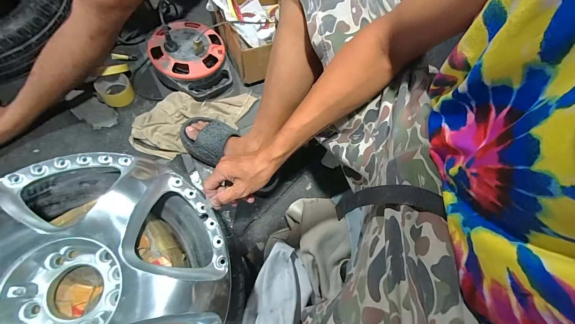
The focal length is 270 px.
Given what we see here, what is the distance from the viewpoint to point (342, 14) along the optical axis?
16.32 inches

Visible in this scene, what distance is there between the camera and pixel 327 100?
38.9 cm

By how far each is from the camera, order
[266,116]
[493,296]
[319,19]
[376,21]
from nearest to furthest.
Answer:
[493,296] → [376,21] → [319,19] → [266,116]

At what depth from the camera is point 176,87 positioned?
747 millimetres

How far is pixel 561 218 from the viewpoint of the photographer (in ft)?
0.529

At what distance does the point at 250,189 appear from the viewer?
0.436m

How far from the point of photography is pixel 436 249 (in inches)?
9.49

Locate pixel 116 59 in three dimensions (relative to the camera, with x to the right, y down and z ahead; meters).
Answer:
(-0.522, -0.314, 0.815)

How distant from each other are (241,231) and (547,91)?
58.9cm

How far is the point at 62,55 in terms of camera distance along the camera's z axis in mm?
616

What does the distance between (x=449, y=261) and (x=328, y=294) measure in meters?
0.380

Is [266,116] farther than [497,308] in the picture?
Yes

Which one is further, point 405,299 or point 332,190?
point 332,190

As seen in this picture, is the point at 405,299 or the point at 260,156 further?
the point at 260,156

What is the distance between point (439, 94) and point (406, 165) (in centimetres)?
9.3

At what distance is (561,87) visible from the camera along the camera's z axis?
0.596 feet

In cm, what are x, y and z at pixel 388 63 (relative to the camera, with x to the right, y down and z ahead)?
(13.7, -13.3, 36.1)

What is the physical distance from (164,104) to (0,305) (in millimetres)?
527

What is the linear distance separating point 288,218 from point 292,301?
195mm

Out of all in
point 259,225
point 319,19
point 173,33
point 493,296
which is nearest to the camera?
point 493,296

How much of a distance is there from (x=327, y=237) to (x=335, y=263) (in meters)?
0.074

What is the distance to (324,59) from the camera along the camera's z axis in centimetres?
46.3

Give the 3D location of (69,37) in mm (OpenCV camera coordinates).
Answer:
(-495, -282, 606)
